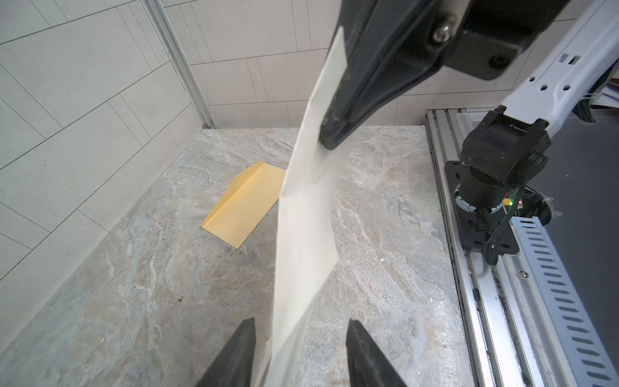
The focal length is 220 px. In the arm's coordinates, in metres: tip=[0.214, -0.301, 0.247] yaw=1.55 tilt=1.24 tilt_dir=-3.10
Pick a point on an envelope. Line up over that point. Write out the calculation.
Envelope: pixel (244, 203)
Going straight down, the gripper lands: below the image
Offset right in the image ≈ -0.166 m
Offset up in the image ≈ 0.323 m
Image right, in the arm's axes = (cos(yaw), sin(yaw)) = (cos(1.55), sin(1.55)) = (0.021, 1.000)
Image up, in the arm's axes = (-sin(yaw), cos(yaw)) = (-1.000, 0.021)
Move = offset right × image right + offset up × image up = -0.166 × (0.021, 1.000) + 0.323 × (-1.000, 0.021) = (-0.326, -0.159) m
New position = tip + move = (0.214, -0.301) + (-0.326, -0.159) = (-0.112, -0.460) m
Distance to move = √((-0.326)² + (-0.159)²) = 0.363 m
Lined up before the move (within 0.02 m)? 0.363 ≥ 0.02, so no
